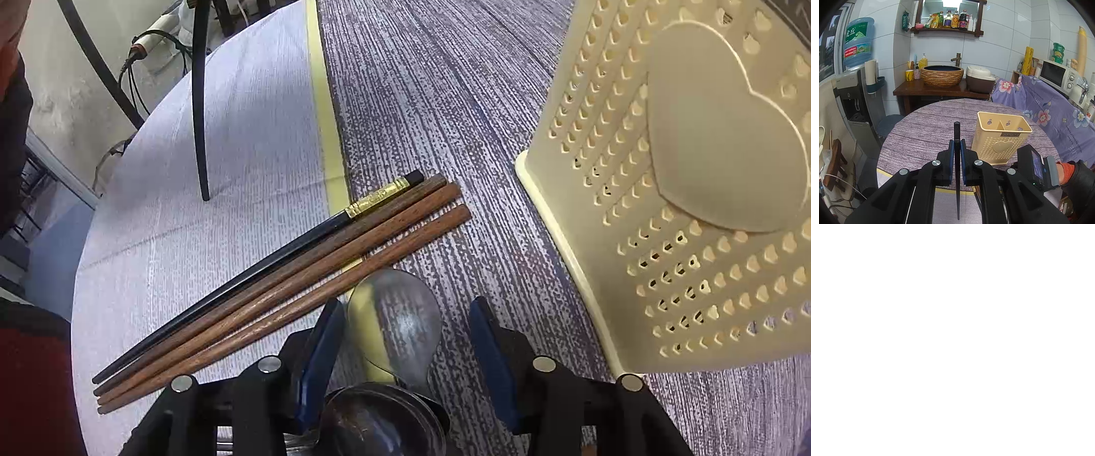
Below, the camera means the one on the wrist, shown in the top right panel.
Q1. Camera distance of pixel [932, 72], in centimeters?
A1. 72.6cm

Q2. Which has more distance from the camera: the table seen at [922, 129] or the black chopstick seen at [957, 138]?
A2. the table

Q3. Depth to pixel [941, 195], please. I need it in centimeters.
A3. 21.1cm

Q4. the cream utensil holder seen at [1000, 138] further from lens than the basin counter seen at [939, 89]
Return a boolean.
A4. false

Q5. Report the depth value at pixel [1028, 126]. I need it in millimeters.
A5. 234mm

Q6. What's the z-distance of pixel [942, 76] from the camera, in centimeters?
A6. 74.3cm

